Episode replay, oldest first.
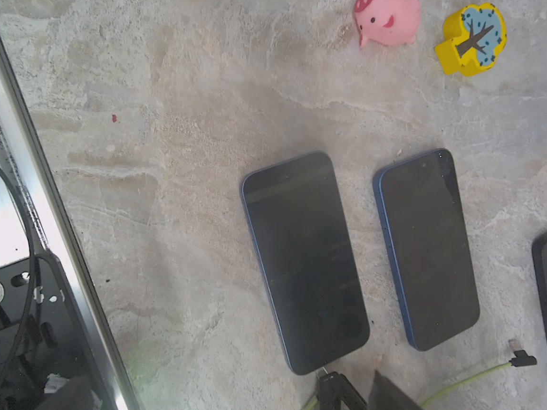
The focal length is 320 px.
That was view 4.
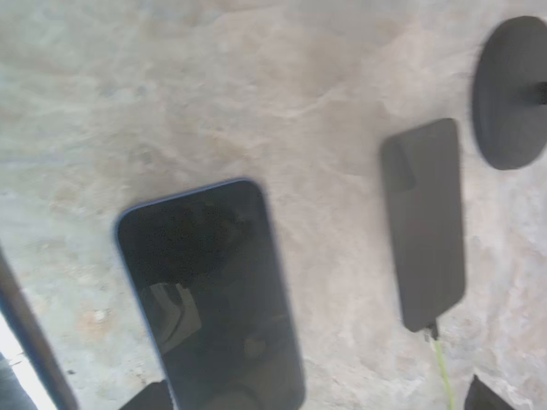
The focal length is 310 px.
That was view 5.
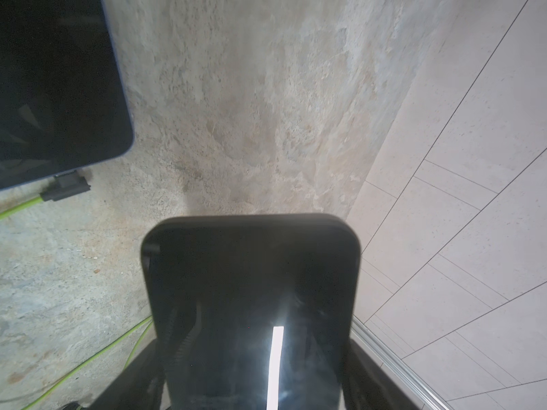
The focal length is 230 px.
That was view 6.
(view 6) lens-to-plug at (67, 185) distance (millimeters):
103
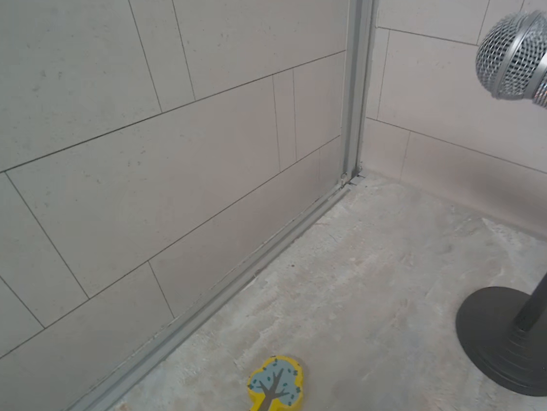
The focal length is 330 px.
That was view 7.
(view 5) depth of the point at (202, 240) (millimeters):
157
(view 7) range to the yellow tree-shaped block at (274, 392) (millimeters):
260
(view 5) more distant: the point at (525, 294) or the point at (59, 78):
point at (525, 294)
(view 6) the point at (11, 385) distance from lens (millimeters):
137
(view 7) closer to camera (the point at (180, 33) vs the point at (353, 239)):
point at (180, 33)
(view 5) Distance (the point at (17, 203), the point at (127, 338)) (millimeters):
68
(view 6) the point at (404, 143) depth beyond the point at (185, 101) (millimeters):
344
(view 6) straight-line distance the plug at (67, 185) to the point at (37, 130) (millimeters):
27
